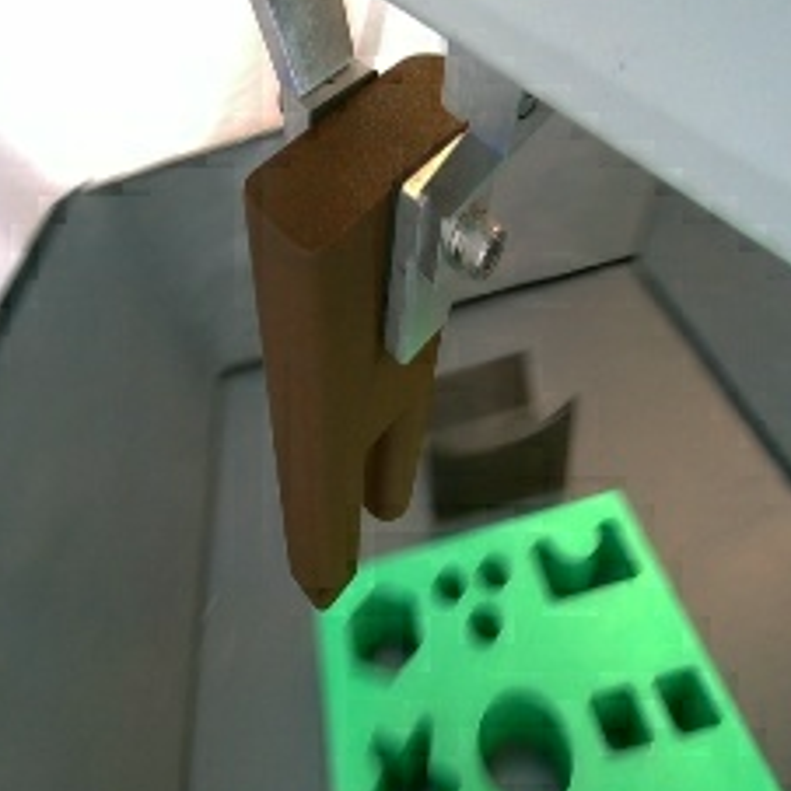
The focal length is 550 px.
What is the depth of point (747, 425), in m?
0.473
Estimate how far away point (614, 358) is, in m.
0.553
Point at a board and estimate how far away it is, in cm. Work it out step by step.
Location: (547, 698)
Edges: (323, 665), (715, 665)
Size in pixels = 715 - 323 = 392 px
Physical size: about 23.7 cm
Depth = focal length * physical size / size in pixels = 550 * 23.7 / 392 = 33.3 cm
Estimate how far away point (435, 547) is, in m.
0.403
